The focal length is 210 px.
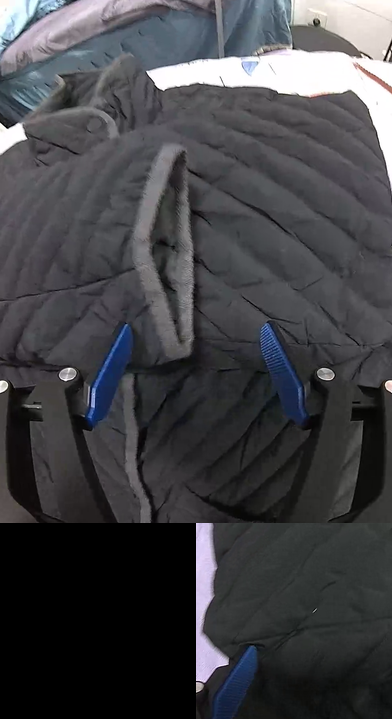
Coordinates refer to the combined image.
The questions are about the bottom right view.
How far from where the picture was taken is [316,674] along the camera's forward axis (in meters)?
0.12

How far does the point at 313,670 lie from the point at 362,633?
0.04m

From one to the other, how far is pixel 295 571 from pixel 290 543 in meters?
0.02

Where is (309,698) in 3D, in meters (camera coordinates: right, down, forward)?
(0.010, 0.061, 0.159)

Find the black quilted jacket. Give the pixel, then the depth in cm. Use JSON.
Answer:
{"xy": [382, 548], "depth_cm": 11.2}

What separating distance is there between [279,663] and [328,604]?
0.04 m

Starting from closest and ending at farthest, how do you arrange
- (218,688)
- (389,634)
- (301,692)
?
1. (218,688)
2. (389,634)
3. (301,692)

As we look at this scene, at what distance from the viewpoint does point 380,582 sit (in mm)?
111

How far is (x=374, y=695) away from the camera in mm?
152

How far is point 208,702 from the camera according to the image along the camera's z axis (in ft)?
0.25

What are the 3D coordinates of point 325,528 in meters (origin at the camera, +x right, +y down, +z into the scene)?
(0.019, -0.057, 0.120)

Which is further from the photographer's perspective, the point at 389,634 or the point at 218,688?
the point at 389,634

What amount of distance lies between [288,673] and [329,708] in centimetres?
5.7

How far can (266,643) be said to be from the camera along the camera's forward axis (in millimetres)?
125

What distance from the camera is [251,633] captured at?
0.13 m

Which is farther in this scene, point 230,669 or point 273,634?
point 273,634

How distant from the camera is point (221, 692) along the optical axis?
79mm

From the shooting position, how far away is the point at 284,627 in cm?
12.2
